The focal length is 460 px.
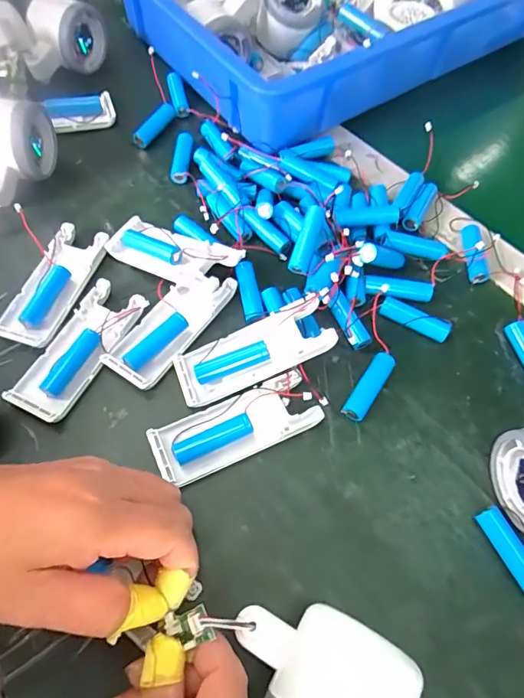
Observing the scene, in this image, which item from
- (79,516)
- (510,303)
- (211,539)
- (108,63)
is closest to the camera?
(79,516)

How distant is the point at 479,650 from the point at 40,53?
0.586 meters

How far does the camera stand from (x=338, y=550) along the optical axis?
0.262 meters

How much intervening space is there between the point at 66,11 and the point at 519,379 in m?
0.492

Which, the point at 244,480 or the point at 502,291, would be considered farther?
the point at 502,291

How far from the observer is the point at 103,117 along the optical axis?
0.423 m

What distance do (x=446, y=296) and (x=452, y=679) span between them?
246 mm

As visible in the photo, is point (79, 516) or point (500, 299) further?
point (500, 299)

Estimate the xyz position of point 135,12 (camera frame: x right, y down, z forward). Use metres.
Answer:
(-0.125, -0.333, 0.453)

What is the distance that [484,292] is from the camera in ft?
1.164

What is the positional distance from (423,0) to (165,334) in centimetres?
41.5

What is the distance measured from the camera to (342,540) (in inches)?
10.44

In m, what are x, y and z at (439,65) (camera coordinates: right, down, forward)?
(0.174, -0.278, 0.449)

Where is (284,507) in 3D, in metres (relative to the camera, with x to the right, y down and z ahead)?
(0.013, 0.095, 0.272)

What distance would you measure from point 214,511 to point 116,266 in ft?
0.656

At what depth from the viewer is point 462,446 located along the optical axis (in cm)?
29.7

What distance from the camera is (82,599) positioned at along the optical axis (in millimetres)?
196

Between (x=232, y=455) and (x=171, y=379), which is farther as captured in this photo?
(x=171, y=379)

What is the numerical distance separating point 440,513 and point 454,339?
0.412ft

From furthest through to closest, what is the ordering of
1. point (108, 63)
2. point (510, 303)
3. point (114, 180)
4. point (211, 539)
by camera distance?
point (108, 63) → point (114, 180) → point (510, 303) → point (211, 539)

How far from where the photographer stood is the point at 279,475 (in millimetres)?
283

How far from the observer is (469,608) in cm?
25.3

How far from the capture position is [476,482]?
0.937ft
